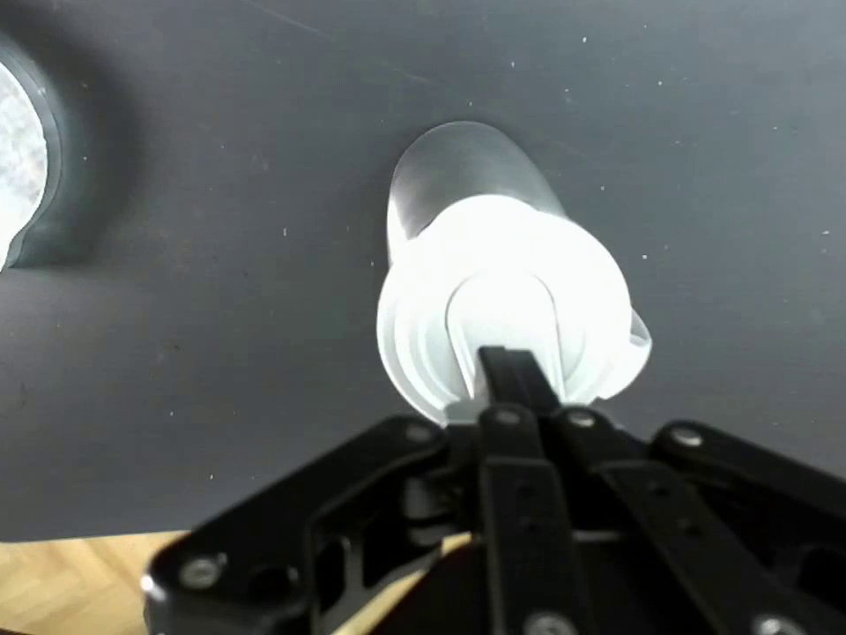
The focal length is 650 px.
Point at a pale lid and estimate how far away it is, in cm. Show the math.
Position in the image: (499, 274)
Edges: (377, 320), (626, 286)
Apparent span = sqrt((626 - 377)^2 + (320 - 286)^2) = 251 px
Real span ≈ 8.4 cm
Distance = focal length * real span / apparent span = 650 * 8.4 / 251 = 21.8 cm
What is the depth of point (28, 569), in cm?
154.4
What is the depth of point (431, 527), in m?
0.12
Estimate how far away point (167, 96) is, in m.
0.43
